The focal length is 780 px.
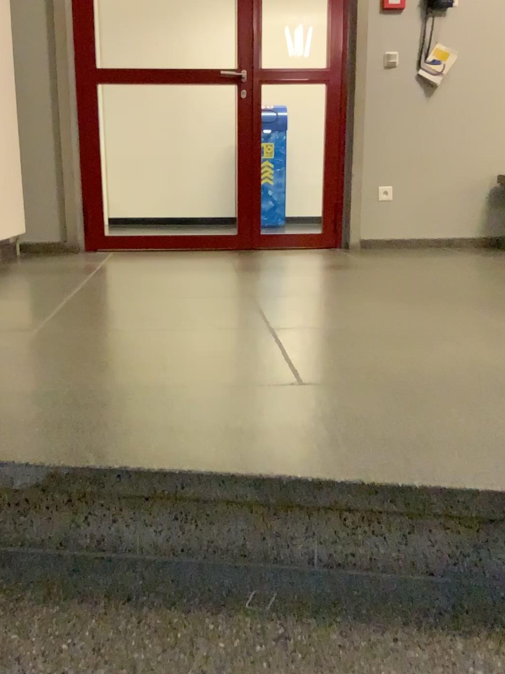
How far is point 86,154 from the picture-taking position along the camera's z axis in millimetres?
4886

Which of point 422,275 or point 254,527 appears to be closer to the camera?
point 254,527

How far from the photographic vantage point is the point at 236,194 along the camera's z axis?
5.02 meters

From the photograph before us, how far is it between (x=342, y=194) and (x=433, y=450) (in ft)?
12.4

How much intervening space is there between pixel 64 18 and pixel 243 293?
103 inches

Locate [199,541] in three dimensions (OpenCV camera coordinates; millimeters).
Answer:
(-88, 343, 1295)

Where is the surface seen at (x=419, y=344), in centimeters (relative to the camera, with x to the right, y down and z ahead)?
(46, 2, 217)

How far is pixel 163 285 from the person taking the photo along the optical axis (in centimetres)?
331

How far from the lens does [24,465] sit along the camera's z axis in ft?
4.23

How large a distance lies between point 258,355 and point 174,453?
74 centimetres

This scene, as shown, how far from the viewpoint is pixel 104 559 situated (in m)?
1.29

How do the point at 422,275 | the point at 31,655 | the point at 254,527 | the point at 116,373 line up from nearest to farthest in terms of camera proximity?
the point at 31,655, the point at 254,527, the point at 116,373, the point at 422,275

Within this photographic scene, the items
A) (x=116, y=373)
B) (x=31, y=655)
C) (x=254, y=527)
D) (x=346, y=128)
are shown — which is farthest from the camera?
(x=346, y=128)

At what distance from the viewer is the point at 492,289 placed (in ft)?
10.7

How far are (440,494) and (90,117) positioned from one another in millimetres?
4192

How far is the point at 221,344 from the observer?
2161 millimetres

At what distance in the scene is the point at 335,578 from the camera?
125cm

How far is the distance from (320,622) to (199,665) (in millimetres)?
203

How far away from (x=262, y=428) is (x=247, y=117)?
12.5ft

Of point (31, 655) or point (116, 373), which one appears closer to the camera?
point (31, 655)

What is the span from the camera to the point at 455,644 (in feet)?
3.55

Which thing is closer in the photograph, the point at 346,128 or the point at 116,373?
the point at 116,373

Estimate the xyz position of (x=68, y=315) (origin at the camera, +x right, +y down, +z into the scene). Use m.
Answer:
(-0.62, -0.07, 2.61)
